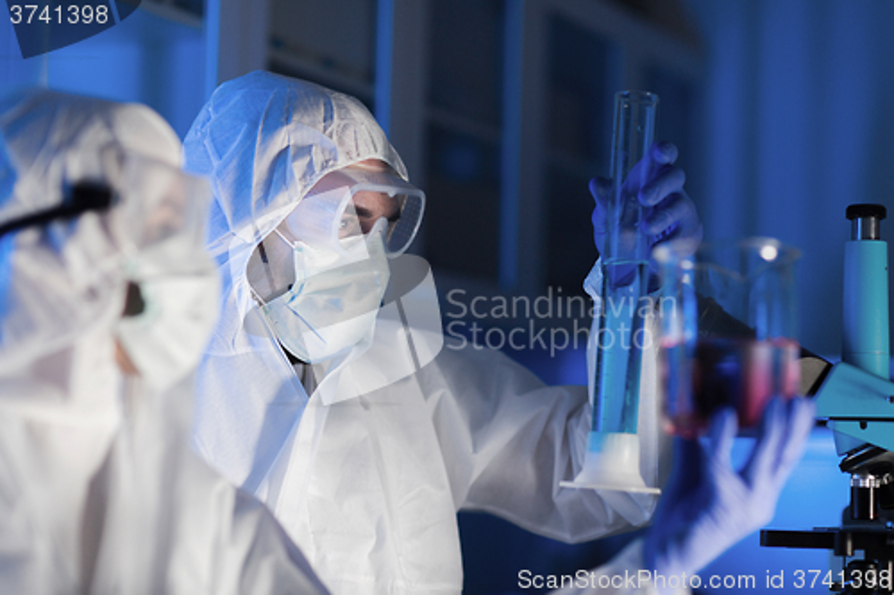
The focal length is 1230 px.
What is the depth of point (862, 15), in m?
1.475
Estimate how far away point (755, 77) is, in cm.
157.0
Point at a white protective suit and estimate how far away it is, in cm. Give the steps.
Location: (396, 429)
Edges: (192, 129), (460, 590)
Apparent size = sqrt((460 - 192)^2 + (590 - 129)^2) = 533 px
Real size: about 52.7 cm
Depth = focal length * real size / apparent size = 1230 * 52.7 / 533 = 121.6 cm
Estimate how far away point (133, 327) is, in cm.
87.2
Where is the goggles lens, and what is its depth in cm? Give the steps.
Location: (358, 209)
Edges: (286, 218), (424, 204)
Apparent size = sqrt((424 - 286)^2 + (218 - 204)^2) = 139 px
Real size: about 13.2 cm
Depth = focal length * real size / apparent size = 1230 * 13.2 / 139 = 116.8 cm
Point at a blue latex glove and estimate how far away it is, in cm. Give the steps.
Location: (723, 488)
Edges: (649, 569), (805, 399)
Apparent size = sqrt((805 - 649)^2 + (569 - 399)^2) = 231 px
Real size: about 15.7 cm
Depth = focal length * real size / apparent size = 1230 * 15.7 / 231 = 83.6 cm
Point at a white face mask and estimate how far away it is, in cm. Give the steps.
Location: (331, 297)
Edges: (288, 351), (385, 222)
Apparent size = sqrt((385 - 288)^2 + (351 - 222)^2) = 161 px
Real size: about 15.8 cm
Depth = focal length * real size / apparent size = 1230 * 15.8 / 161 = 120.7 cm
